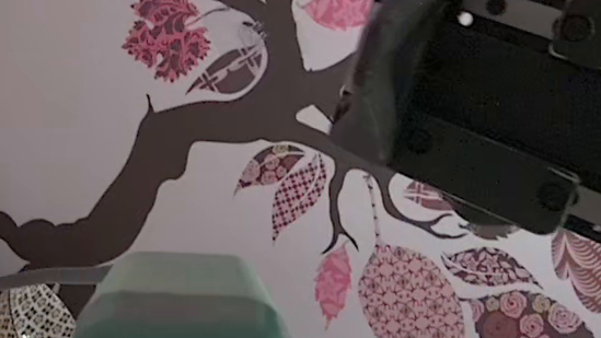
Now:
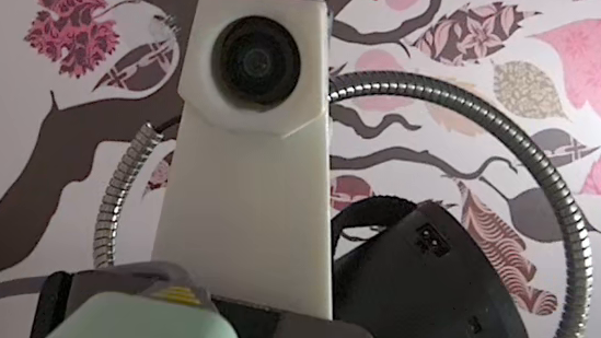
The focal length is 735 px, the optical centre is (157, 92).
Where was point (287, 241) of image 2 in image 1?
moved
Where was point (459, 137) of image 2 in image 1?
hidden
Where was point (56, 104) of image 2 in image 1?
[152, 107]
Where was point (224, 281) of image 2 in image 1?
moved
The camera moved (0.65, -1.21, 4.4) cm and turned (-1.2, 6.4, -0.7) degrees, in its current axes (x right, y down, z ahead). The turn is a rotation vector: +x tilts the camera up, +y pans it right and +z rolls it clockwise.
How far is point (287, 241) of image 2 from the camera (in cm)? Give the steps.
Match in image 1: it moved, so can't triangulate
Depth ≈ 18.9 cm
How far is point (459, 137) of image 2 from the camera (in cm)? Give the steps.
Match in image 1: hidden, so can't triangulate
Depth ≈ 70.9 cm
